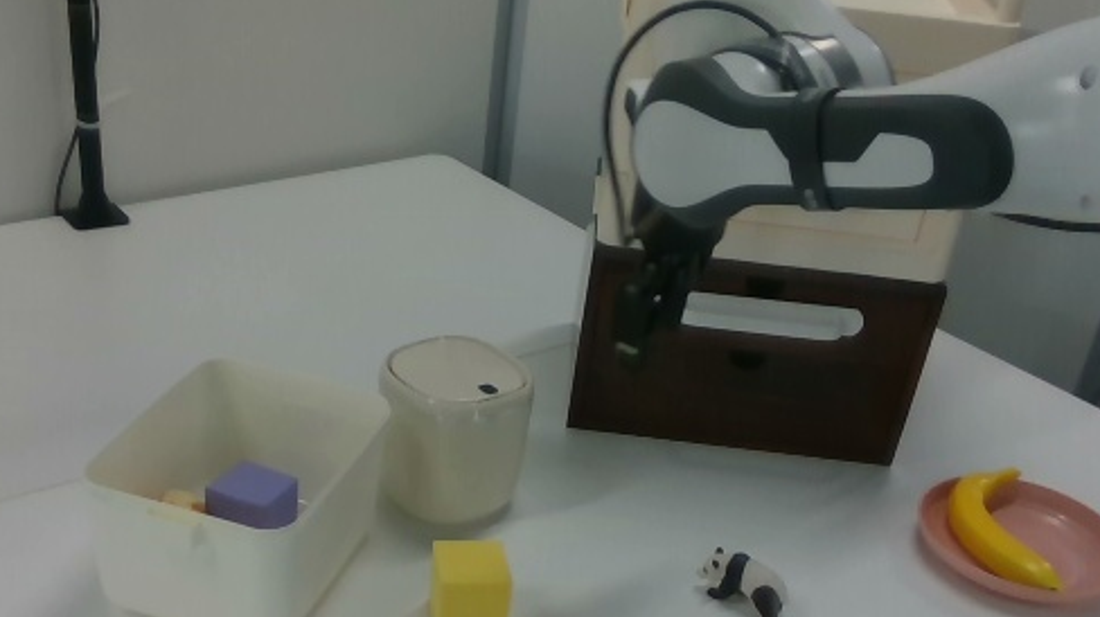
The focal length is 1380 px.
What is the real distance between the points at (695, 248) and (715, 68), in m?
0.216
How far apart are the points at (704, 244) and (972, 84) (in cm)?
33.7
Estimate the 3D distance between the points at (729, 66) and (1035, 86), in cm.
20.0
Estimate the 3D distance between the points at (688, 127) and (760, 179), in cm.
5.6
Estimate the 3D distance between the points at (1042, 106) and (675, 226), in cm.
35.8
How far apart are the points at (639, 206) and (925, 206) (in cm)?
32.6
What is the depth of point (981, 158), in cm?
69.7
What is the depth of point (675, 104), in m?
0.823
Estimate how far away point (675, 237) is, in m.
1.022
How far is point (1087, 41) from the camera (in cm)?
68.0
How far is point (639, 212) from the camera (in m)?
1.032
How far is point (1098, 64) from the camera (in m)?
0.669
